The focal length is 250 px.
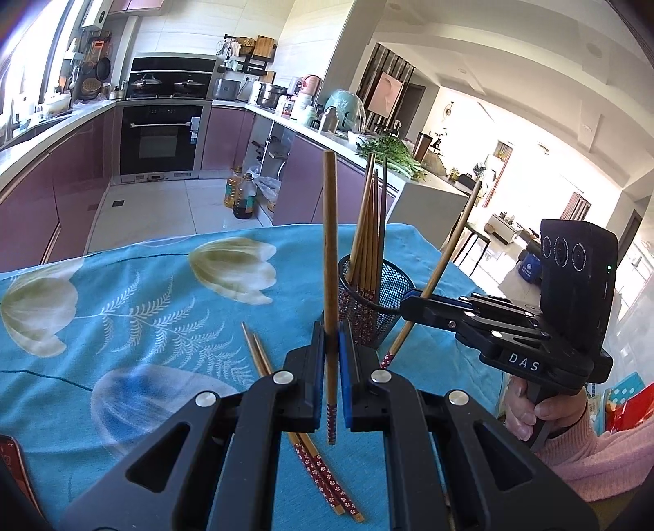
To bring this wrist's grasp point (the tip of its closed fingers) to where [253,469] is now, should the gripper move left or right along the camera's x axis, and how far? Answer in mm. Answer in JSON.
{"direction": "left", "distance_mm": 17}

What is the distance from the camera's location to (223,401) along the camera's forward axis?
6.7cm

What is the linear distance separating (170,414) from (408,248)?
21.16 inches

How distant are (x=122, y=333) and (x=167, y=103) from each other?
222.9 centimetres

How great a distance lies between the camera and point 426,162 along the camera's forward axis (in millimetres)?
2214

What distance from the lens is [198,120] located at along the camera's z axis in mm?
1723

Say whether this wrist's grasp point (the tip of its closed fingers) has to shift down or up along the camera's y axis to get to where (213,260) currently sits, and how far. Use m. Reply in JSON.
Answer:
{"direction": "up", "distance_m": 0.040}

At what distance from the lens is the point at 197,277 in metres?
0.288

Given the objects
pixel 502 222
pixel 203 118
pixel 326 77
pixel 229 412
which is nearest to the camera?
pixel 229 412

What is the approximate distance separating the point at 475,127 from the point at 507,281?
3521 millimetres

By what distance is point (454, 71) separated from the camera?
273.8 cm

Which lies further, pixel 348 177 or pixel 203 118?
pixel 203 118

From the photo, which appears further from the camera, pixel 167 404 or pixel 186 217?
pixel 186 217

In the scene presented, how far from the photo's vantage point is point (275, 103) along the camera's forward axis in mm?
1765

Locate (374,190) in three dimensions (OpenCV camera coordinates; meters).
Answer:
(0.049, -0.082, 0.266)

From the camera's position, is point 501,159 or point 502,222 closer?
point 502,222

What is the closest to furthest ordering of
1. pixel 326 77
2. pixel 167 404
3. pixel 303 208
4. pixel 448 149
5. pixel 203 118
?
pixel 167 404
pixel 303 208
pixel 326 77
pixel 203 118
pixel 448 149

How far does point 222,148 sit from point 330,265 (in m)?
2.444

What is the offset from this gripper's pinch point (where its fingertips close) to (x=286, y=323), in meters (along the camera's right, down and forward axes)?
(-0.050, 0.035, 0.159)

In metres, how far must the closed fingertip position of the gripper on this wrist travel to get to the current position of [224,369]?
0.149

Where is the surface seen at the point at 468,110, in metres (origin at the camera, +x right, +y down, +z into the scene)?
(2.851, -3.176, 3.887)

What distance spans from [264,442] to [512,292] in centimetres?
356.5

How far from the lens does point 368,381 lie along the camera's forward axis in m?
0.077

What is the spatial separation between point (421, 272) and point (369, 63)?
368.0 cm

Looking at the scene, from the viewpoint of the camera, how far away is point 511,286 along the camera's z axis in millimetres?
2804

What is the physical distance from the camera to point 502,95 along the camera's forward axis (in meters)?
2.691

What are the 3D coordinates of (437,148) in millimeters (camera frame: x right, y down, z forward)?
(2041, -2209, 4116)
